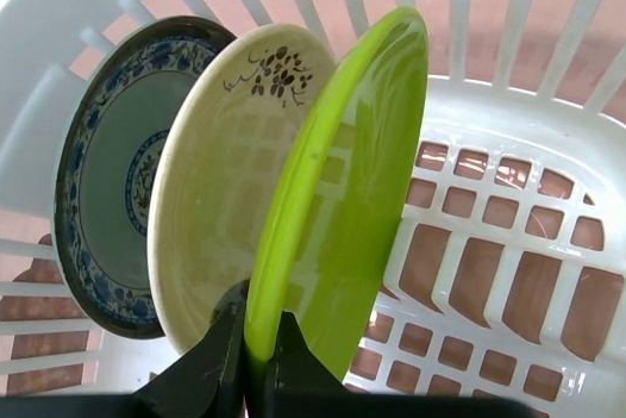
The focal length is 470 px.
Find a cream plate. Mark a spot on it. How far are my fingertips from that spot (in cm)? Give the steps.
Where the fingertips would meet: pixel (261, 317), depth ≈ 14.9 cm
Cream plate: pixel (242, 114), depth ≈ 18.6 cm
Forward = object depth - fingertip depth = 18.6 - 14.9 = 3.7 cm
Right of the fingertips ≈ -0.9 cm
Down from the fingertips ≈ -7.6 cm
Distance = sqrt(forward^2 + right^2 + down^2) = sqrt(3.7^2 + (-0.9)^2 + (-7.6)^2) = 8.5 cm
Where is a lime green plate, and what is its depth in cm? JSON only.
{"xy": [340, 194], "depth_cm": 18.3}
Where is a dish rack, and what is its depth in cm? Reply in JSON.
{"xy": [525, 295], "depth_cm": 20.3}
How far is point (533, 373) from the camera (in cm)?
23.7
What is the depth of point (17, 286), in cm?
24.1
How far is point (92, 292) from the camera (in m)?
0.196
